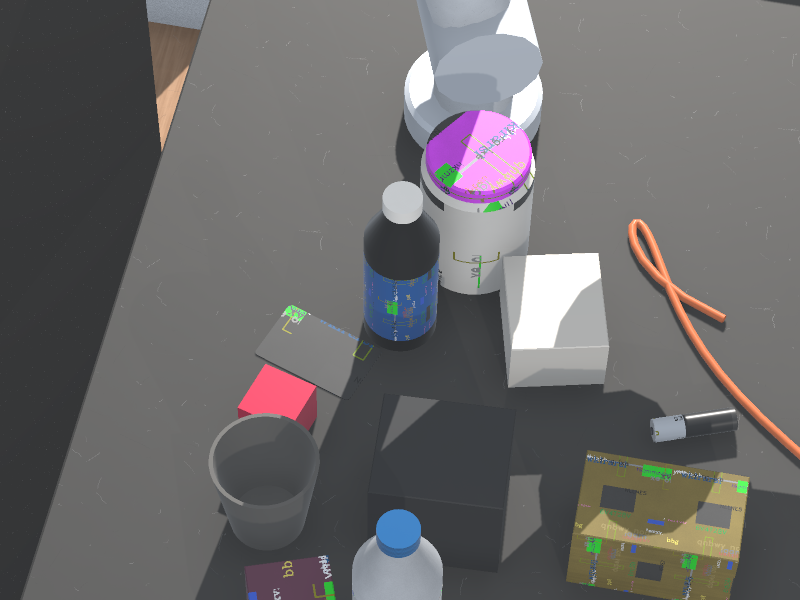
Say the depth of the cup located at x=265, y=478. Use feet.
Maybe 6.4 feet.
Nearer to camera: the box located at x=553, y=320, or pixel x=36, y=229?
Should be the box located at x=553, y=320.
3.7 feet: is the card located at x=318, y=352 farther than that from the camera?
yes
What's the distance between the card located at x=318, y=352 and pixel x=393, y=331 in feet?
Around 0.2 feet, point to point.
depth from camera for the bottle located at x=401, y=270
Use feet.
The camera is 6.4 feet from the bottle located at x=401, y=270.
